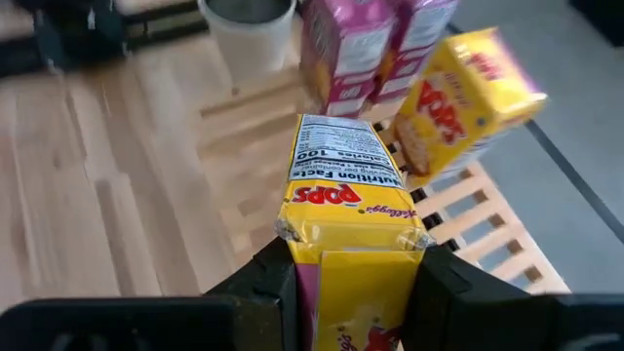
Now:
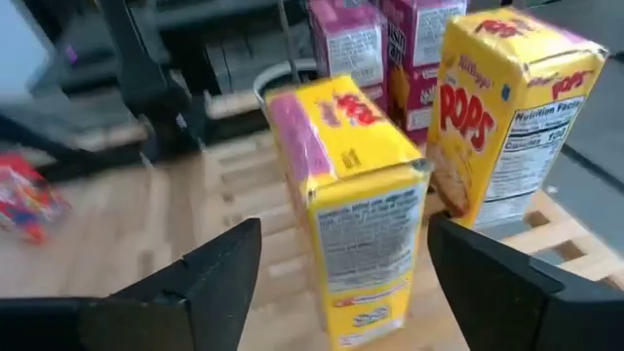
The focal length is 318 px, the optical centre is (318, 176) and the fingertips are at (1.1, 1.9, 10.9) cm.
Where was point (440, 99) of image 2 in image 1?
[420, 90]
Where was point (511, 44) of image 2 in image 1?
[493, 89]
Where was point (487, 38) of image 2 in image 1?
[476, 74]
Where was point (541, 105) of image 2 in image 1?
[499, 131]
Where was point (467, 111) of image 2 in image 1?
[443, 112]
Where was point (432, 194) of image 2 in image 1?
[397, 153]
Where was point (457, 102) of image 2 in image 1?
[435, 100]
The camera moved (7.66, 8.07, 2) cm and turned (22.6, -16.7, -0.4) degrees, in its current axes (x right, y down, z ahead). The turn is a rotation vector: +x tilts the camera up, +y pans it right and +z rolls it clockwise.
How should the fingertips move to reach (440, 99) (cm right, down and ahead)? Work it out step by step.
In image 1: (420, 90)
Lens distortion: small
With the camera's turn undone = (420, 90) rotated by (-22.6, 16.7, 0.4) degrees = (532, 217)
Parallax in y = 217 − 99 = 118 px
Pixels from centre = 217 − 176 = 41 px
Depth = (focal length × move down − pixels from centre × move ahead) ÷ parallax = (318 × 8.07 − 41 × 2) ÷ 118 = (2566.26 − 82) ÷ 118 = 2484.26 ÷ 118 = 21.1 cm
Right of the camera = (x − centre x) × depth ÷ focal length = (440 − 318) × 21.1 ÷ 318 = 8.1 cm
Down from the camera = (y − centre y) × depth ÷ focal length = (99 − 176) × 21.1 ÷ 318 = -5.1 cm
From the fingertips = (right, down, depth) − fingertips = (8.1, -5.1, 21.1) − (1.1, 1.9, 10.9) = (7.0, -7.0, 10.2) cm
Between the fingers? no
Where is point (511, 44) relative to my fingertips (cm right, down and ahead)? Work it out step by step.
In image 1: (493, 89)
Lens distortion: small
With the camera's turn undone = (493, 89) rotated by (-22.6, 16.7, 0.4) degrees = (633, 214)
Parallax in y = 214 − 44 = 170 px
Pixels from centre = 214 − 176 = 38 px
Depth = (focal length × move down − pixels from centre × move ahead) ÷ parallax = (318 × 8.07 − 38 × 2) ÷ 170 = (2566.26 − 76) ÷ 170 = 2490.26 ÷ 170 = 14.6 cm
Right of the camera ≈ 9.0 cm
Down from the camera ≈ -6.2 cm
From the fingertips = (right, down, depth) − fingertips = (9.0, -6.2, 14.6) − (1.1, 1.9, 10.9) = (7.9, -8.1, 3.7) cm
Between the fingers? no
